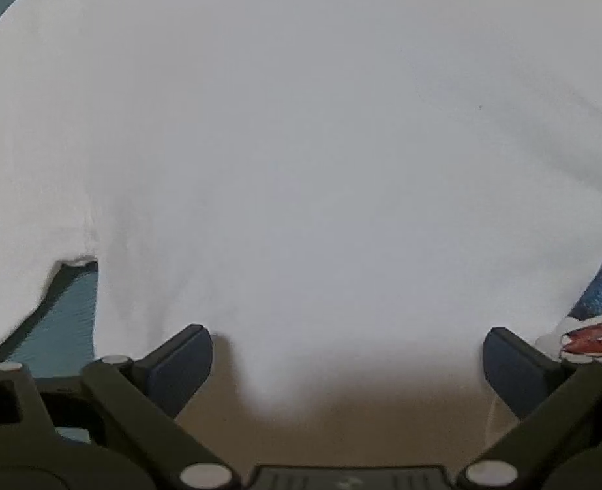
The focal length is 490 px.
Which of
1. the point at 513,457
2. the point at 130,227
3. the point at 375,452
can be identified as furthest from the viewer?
the point at 130,227

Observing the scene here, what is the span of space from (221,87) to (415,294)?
115 mm

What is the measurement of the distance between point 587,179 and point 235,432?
171mm

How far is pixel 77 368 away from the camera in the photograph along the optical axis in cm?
17.0

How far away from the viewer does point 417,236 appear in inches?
6.94

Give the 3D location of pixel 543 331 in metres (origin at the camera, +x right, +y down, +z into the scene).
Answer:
(0.089, 0.033, 0.163)

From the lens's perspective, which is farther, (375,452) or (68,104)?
(68,104)

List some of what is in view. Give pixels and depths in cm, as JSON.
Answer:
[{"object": "white long-sleeved shirt", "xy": [342, 91], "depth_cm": 19.4}]

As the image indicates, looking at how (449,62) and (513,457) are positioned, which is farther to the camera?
(449,62)

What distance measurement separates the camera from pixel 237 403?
164 millimetres

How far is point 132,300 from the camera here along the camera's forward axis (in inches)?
6.91

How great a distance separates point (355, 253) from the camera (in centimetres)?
17.6

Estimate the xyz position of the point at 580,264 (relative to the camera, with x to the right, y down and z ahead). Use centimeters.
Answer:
(10.9, 0.9, 16.9)

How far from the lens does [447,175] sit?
182 millimetres

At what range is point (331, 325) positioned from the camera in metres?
0.170

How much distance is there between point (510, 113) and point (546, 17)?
2.61 inches

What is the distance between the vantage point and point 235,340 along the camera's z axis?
17.0 cm
